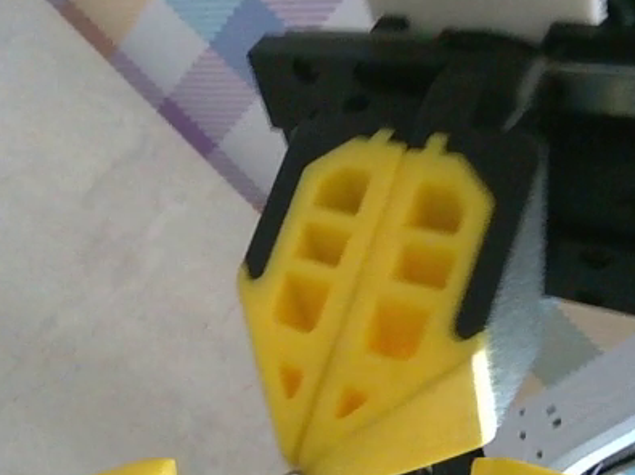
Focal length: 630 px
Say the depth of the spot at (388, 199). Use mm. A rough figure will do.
Estimated at 118mm.
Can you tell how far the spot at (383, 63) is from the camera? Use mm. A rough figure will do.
I'd say 135mm.
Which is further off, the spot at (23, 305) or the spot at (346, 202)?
Probably the spot at (23, 305).
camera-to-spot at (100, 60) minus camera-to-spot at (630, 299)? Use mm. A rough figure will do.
My estimate is 585mm.
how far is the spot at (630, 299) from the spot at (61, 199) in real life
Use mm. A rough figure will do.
Somewhere around 502mm.
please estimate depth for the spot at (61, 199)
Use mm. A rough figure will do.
Around 551mm.
